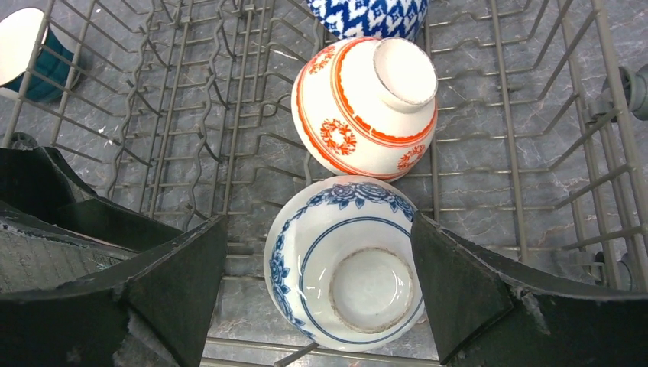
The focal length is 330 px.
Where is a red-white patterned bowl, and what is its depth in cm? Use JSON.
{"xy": [363, 101], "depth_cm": 20.5}
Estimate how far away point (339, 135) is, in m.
0.21
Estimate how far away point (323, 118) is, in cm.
21.5
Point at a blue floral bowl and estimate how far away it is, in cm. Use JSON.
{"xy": [354, 18], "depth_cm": 24.9}
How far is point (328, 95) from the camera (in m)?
0.21
